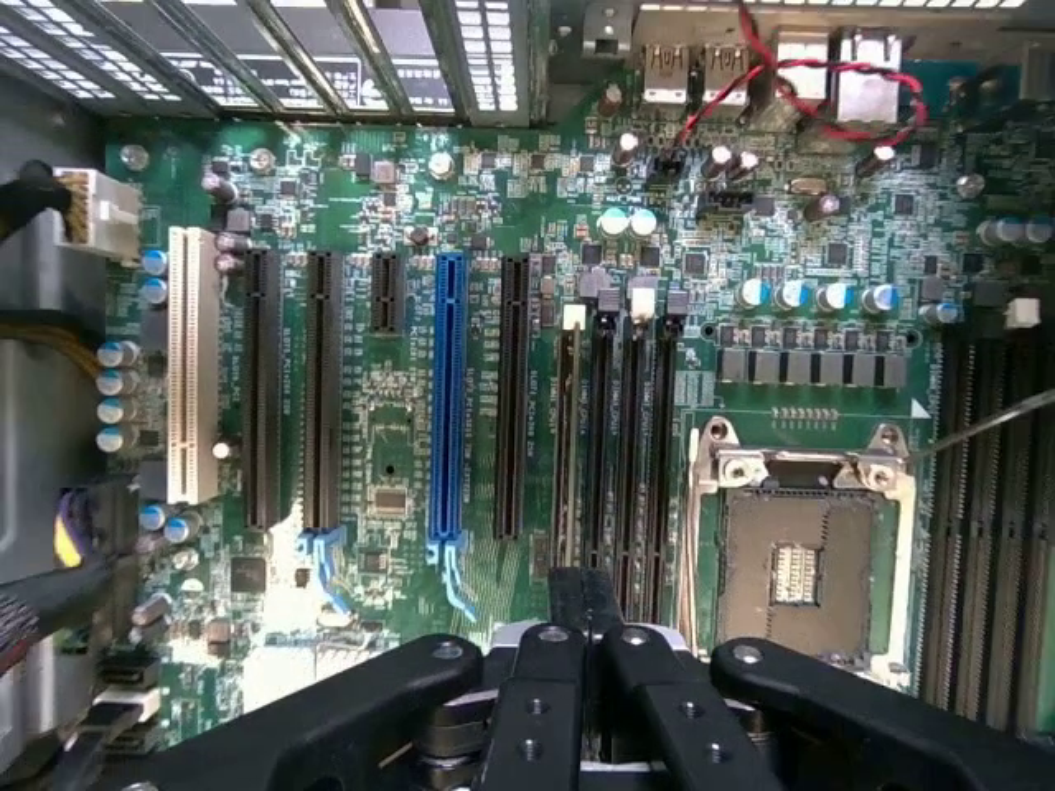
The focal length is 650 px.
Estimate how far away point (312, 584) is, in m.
0.22
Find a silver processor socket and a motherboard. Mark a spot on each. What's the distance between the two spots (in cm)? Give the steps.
Silver processor socket: pixel (800, 552), depth ≈ 21.3 cm
Motherboard: pixel (414, 447), depth ≈ 21.3 cm
Gap in the image plane ≈ 13.2 cm
Depth gap = 21.3 − 21.3 = 0.0 cm
Straight-line distance = √(gap in the image plane² + depth gap²) = √(13.2² + 0.0²) = 13.2 cm
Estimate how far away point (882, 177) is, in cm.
20.7
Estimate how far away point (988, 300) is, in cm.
20.5
